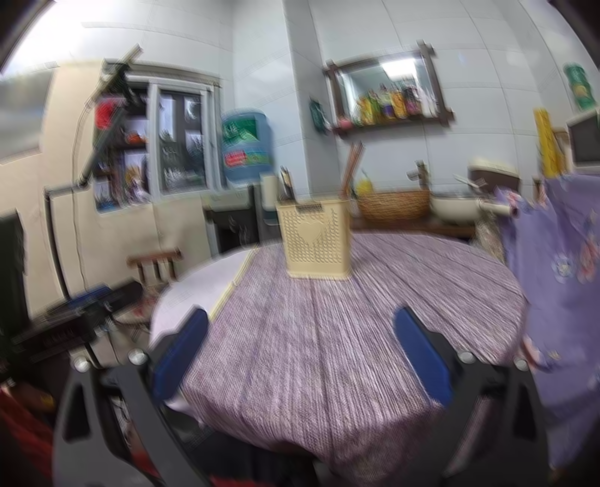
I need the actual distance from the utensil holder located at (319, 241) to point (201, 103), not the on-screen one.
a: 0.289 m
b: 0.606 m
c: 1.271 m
c
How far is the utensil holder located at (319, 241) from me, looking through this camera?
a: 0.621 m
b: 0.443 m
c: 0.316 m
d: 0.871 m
b
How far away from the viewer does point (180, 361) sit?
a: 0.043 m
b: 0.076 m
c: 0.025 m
b
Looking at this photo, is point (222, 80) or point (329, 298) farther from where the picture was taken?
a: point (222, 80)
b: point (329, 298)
a
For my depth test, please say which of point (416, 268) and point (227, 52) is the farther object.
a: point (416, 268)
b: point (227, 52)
b
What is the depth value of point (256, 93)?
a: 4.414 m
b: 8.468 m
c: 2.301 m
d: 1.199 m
d
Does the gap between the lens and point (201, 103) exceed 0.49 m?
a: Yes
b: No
a
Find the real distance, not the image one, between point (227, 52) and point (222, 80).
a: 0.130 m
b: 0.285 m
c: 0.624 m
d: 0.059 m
b
